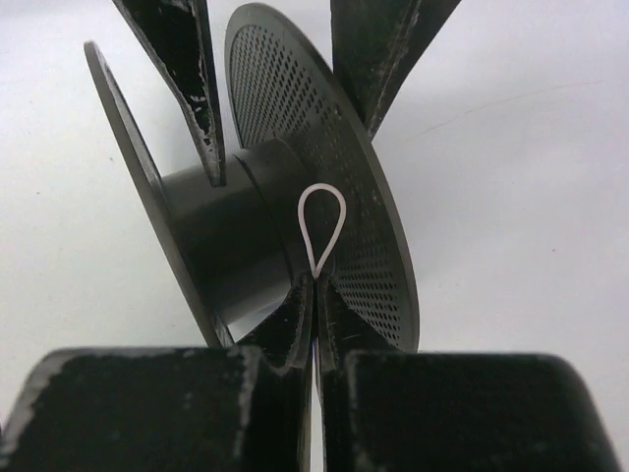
Is the separation between pixel column 274, row 223 and the camera under 7 centimetres? (Y/N) -> N
Please report the distance between the lens and pixel column 79, row 215. -> The depth is 27.9 centimetres.
what depth is pixel column 433, row 329 at -> The depth is 32.9 centimetres.
